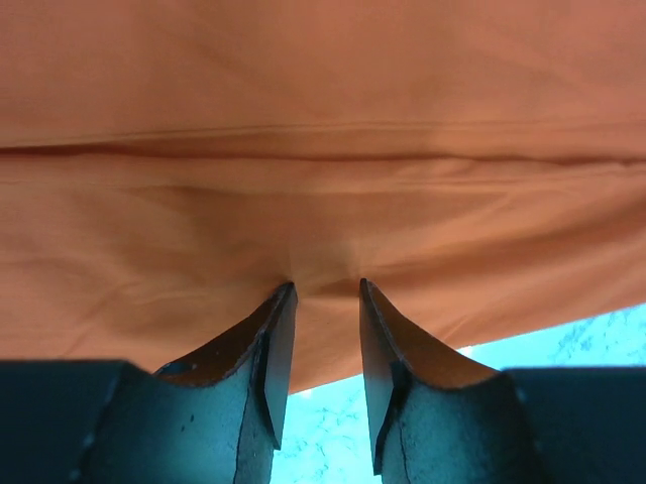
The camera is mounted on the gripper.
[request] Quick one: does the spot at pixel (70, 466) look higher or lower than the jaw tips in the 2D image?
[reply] Lower
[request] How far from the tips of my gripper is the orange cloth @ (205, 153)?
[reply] Roughly 6.6 cm
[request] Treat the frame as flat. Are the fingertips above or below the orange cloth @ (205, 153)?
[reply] Below
